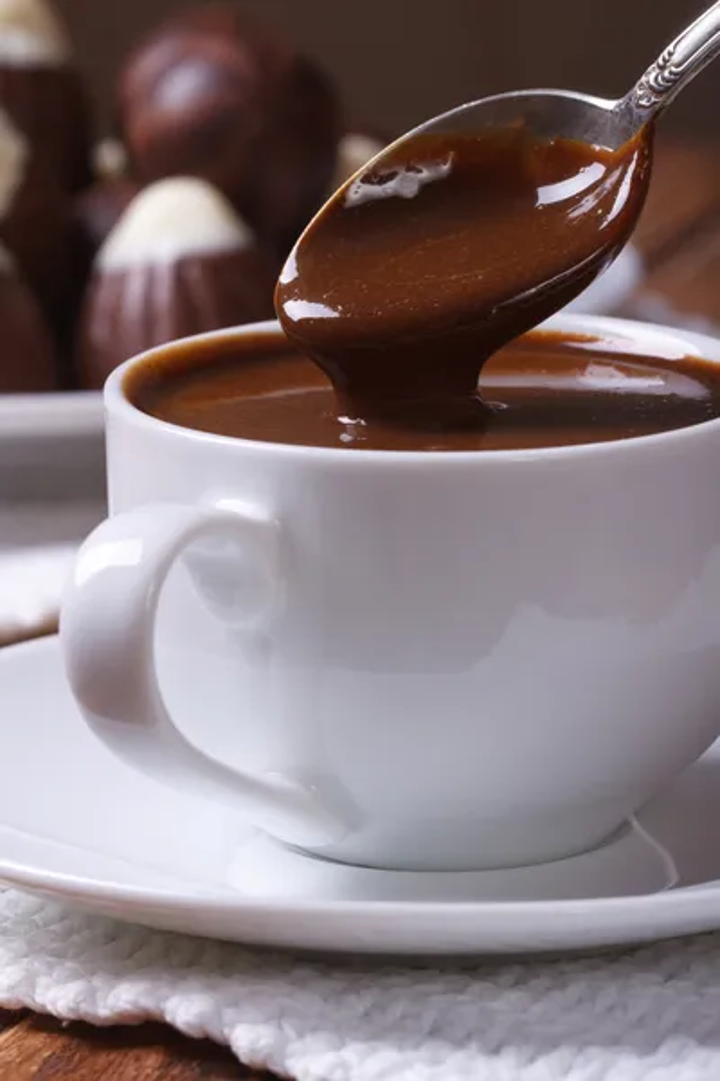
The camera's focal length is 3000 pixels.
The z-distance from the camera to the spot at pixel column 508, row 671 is 34 cm.
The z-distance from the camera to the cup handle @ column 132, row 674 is 34 cm.
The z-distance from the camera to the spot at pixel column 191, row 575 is 35 cm.
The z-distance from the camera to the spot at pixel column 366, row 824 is 36 cm.
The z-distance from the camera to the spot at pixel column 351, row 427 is 36 cm.
